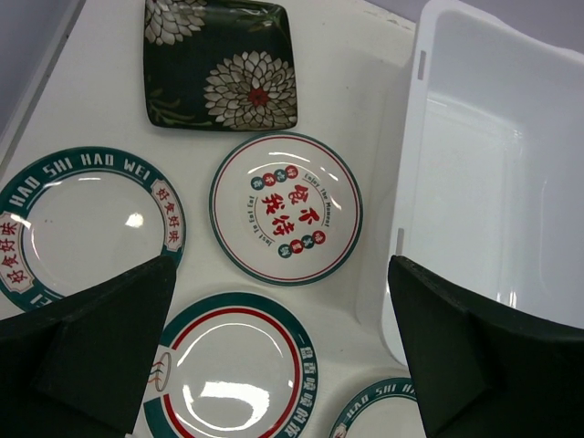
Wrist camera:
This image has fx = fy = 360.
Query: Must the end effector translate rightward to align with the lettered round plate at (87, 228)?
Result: Nope.
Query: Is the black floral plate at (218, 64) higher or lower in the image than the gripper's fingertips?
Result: Higher.
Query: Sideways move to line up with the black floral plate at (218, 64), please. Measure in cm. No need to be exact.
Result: left: 10
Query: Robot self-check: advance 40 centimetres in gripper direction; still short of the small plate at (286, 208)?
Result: Nope.
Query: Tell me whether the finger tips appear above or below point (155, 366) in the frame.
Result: Above.
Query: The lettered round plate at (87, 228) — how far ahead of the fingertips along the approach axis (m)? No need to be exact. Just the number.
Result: 0.17
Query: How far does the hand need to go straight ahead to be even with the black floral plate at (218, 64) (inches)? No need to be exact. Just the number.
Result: 15
